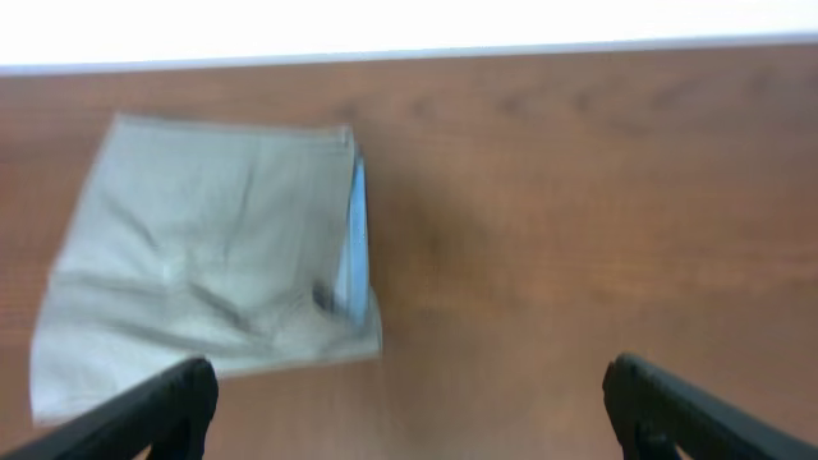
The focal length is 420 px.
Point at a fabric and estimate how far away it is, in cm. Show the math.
Location: (194, 268)
Edge pixels: (52, 274), (347, 233)
Apparent size = sqrt((347 - 52)**2 + (274 - 233)**2) = 298 px
Physical size ~ 26.7 cm
Depth = focal length * physical size / apparent size = 420 * 26.7 / 298 = 37.6 cm
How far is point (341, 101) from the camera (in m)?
0.51
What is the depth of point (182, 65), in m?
0.53
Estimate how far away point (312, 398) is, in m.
0.36
